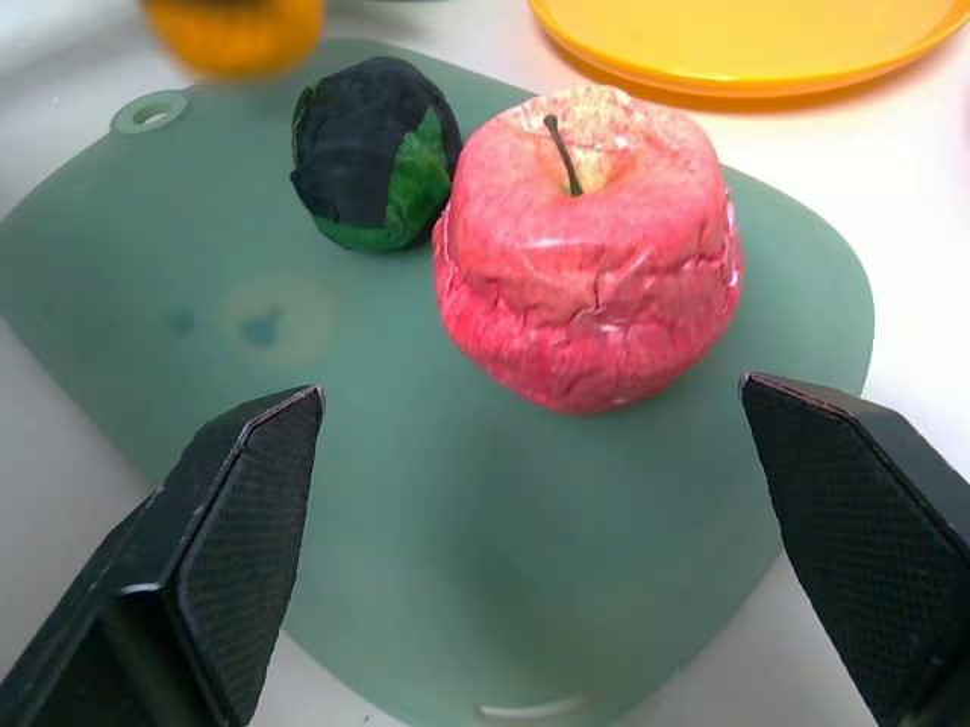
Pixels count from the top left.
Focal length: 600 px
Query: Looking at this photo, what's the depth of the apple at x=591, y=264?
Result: roughly 0.120 m
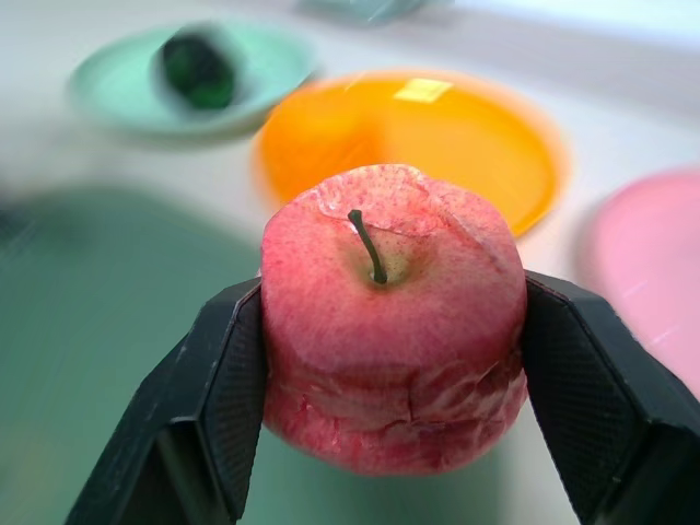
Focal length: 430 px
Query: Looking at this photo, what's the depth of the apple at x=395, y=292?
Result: roughly 0.081 m
